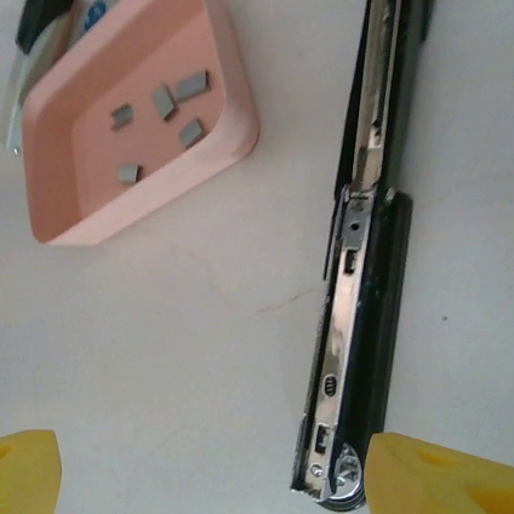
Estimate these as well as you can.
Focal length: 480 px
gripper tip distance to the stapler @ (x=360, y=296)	5.3 in
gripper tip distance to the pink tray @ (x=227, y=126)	7.7 in
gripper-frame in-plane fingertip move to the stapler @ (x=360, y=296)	2.5 in right; 1.0 in down
